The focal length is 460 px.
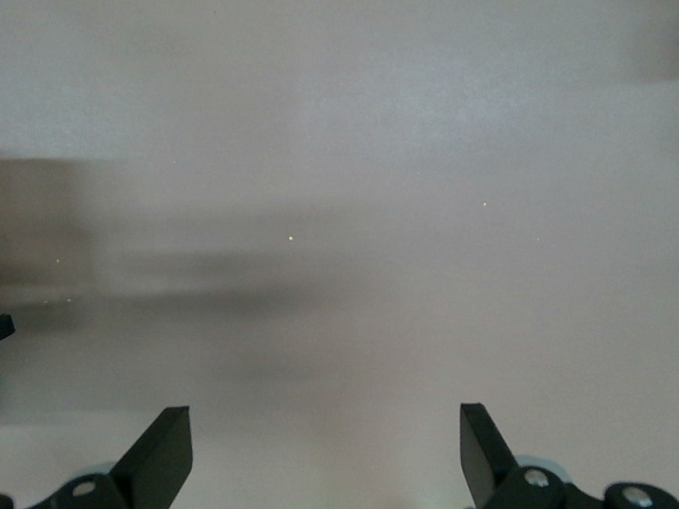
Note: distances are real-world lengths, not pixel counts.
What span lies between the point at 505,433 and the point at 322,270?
34.2cm

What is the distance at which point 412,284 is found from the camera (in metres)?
0.590

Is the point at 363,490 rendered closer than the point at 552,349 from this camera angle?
No

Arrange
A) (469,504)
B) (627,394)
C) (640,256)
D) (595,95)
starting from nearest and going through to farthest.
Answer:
(595,95) < (640,256) < (627,394) < (469,504)

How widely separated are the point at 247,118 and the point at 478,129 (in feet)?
0.916

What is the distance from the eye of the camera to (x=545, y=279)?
22.72 inches

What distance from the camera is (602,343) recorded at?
59.1 cm

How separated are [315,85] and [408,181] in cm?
16.0

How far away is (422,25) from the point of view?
1.705ft

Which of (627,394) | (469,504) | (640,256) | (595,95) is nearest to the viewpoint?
(595,95)

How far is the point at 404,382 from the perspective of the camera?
2.042 ft

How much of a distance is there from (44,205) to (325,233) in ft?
1.196

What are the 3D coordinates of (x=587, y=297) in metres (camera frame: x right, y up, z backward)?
(0.320, -0.056, -0.578)

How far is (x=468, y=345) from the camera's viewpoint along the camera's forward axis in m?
0.604

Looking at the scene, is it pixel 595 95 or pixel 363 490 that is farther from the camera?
pixel 363 490

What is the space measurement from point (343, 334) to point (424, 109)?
0.304 meters

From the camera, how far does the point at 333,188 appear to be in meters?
0.569

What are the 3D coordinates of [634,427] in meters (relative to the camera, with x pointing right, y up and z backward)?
(0.406, -0.239, -0.615)

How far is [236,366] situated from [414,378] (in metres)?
0.242

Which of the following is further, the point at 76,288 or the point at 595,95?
the point at 76,288

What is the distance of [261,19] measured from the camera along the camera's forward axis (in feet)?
1.741

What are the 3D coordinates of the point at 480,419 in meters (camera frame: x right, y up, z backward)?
(0.041, -0.048, -0.132)

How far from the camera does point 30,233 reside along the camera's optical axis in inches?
23.98
